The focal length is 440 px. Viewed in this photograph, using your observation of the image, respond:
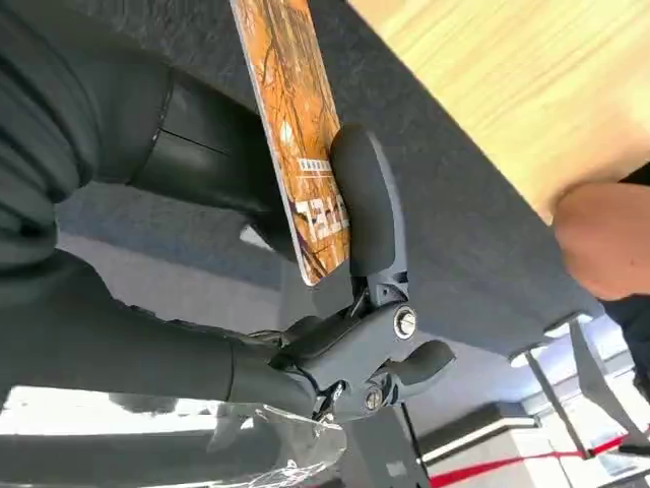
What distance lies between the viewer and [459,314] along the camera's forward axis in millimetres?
2624

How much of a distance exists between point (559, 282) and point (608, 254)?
8.229ft

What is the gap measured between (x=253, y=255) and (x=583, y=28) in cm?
143.5

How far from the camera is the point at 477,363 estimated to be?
3.535 meters

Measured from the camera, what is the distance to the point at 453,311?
2562mm

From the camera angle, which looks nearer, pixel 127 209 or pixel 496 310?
pixel 127 209

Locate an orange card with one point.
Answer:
[299, 133]

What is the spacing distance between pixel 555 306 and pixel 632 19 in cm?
305.0

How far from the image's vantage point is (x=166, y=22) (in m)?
0.886

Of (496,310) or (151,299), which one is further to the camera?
(496,310)

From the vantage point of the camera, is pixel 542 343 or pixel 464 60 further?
pixel 542 343

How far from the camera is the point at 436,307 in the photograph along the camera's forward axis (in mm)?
2447

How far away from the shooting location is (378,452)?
1024 mm

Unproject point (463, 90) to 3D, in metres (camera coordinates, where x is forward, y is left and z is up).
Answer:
(0.328, -0.106, 0.117)

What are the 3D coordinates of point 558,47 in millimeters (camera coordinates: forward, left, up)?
(315, -175, 148)

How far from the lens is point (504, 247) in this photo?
210.0 centimetres

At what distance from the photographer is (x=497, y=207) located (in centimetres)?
180.1

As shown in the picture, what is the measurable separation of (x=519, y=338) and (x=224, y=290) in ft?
8.192
